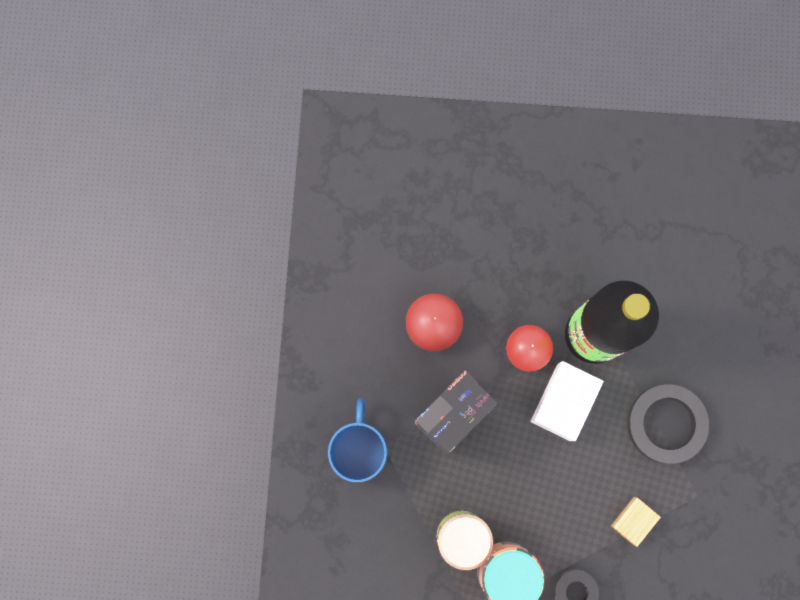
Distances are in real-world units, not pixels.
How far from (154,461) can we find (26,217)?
0.579 m

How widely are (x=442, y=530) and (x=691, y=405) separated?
0.413 m

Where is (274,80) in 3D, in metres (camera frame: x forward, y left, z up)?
(2.317, 0.267, 0.466)

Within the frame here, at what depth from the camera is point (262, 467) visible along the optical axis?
220.2 centimetres

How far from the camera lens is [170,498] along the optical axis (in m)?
2.195

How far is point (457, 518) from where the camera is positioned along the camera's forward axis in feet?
4.865

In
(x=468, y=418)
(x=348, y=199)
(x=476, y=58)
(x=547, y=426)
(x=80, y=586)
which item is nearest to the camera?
(x=468, y=418)

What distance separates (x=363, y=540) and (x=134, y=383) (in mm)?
827

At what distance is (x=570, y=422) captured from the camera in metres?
1.552

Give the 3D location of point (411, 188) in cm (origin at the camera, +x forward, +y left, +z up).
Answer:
(166.1, -1.8, 17.0)

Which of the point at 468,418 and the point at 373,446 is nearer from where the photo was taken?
the point at 468,418

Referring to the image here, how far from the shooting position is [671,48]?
2.319 meters

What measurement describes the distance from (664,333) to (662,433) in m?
0.148

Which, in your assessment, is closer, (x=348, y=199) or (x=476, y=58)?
(x=348, y=199)

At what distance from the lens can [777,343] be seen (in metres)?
1.622

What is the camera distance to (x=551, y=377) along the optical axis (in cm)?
161.3

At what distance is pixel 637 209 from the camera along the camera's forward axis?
65.08 inches
